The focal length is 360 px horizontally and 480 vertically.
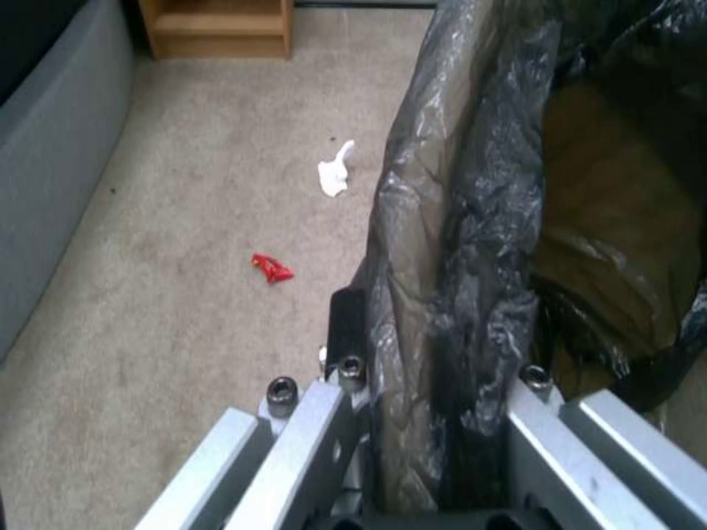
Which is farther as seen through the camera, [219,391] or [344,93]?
[344,93]

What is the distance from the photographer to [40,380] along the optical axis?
1.888ft

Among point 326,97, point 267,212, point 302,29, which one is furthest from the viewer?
point 302,29

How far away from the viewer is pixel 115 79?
848 millimetres

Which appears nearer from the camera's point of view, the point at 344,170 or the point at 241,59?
the point at 344,170

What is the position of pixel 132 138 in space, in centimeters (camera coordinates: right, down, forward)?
(-54.6, -24.7, 89.1)

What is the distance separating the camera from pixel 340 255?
0.72 metres

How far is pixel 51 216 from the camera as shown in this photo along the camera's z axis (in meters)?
0.65

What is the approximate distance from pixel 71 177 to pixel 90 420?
0.38m

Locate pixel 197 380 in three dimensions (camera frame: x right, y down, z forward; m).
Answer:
(-0.251, 0.135, 0.587)

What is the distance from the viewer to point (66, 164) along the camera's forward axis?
0.69 metres

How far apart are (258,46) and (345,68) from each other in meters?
0.28

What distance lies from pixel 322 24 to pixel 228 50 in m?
0.33

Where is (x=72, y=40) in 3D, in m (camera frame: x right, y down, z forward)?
(-0.551, -0.341, 0.706)

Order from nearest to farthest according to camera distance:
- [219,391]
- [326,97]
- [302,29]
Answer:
[219,391] → [326,97] → [302,29]

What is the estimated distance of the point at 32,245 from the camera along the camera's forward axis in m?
0.61

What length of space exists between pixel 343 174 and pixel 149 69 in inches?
26.72

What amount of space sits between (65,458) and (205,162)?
0.53 meters

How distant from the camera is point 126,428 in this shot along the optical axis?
54.5 centimetres

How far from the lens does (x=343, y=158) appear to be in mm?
841

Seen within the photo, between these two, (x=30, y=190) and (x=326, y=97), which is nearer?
(x=30, y=190)

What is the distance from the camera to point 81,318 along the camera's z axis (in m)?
0.64

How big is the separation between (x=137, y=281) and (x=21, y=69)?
322 mm
